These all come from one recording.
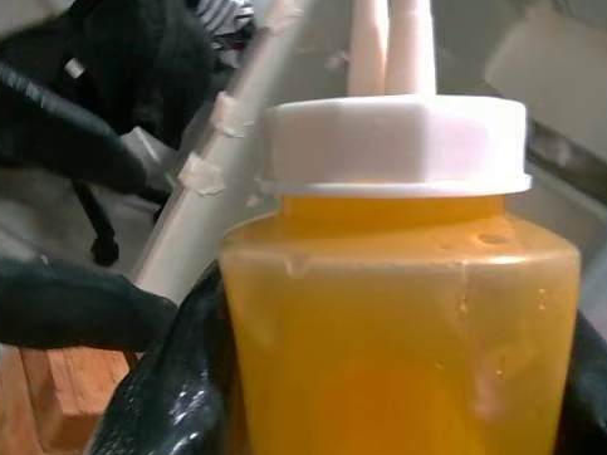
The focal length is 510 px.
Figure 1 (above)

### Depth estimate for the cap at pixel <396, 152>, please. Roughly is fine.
6 cm.

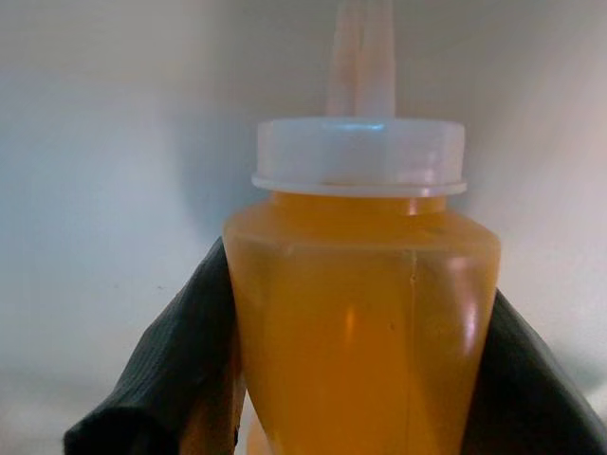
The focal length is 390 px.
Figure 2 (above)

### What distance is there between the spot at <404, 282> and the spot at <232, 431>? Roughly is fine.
4 cm.

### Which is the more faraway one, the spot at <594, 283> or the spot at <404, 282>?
The spot at <594, 283>.

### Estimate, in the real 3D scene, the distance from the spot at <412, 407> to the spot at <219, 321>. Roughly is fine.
4 cm.

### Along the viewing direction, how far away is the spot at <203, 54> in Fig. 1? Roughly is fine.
98 cm.

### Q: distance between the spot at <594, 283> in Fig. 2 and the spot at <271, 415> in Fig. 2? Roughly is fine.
10 cm.

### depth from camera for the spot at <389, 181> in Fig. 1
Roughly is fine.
6 cm.

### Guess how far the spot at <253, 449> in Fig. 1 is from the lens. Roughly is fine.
7 cm.

